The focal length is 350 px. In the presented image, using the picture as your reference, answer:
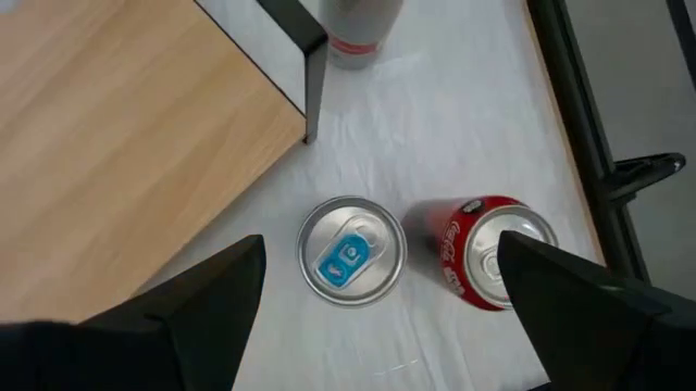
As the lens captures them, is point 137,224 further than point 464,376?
No

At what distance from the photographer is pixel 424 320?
11.76 inches

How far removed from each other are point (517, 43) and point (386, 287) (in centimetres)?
27.6

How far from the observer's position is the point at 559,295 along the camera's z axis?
0.267 feet

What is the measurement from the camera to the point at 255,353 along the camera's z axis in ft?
0.926

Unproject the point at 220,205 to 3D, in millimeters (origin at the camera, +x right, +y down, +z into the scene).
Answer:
(-84, 6, 235)

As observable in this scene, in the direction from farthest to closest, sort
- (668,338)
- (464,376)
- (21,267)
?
(464,376) > (21,267) > (668,338)

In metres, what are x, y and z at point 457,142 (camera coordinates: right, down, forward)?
(0.097, -0.047, 0.310)

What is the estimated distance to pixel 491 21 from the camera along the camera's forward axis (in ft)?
1.047

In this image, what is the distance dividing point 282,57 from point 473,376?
31.8cm

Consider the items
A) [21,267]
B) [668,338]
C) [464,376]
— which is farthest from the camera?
[464,376]

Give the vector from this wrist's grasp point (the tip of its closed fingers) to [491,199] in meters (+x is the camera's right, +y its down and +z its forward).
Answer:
(0.070, -0.017, 0.086)

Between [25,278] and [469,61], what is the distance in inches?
14.62

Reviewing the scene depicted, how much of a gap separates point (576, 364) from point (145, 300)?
0.090 meters

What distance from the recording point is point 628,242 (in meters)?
0.311

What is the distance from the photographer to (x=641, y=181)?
29.5 centimetres

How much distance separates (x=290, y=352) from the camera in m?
0.285

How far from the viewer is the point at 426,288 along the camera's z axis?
300 mm

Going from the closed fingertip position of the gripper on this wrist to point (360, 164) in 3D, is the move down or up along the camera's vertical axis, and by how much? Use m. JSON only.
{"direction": "up", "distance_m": 0.046}

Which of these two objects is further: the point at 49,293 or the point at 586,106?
the point at 586,106

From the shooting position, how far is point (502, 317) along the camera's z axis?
0.306 meters

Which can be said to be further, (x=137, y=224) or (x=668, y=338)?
(x=137, y=224)

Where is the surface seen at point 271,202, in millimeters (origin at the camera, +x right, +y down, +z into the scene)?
(-62, 5, 290)

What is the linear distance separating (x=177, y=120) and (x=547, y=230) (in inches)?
9.23

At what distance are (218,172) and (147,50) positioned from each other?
9.5 cm

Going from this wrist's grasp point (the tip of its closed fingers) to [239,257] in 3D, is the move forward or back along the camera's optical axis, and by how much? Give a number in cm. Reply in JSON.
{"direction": "back", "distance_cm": 2.5}

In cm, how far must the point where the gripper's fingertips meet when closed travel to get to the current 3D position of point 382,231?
5.8
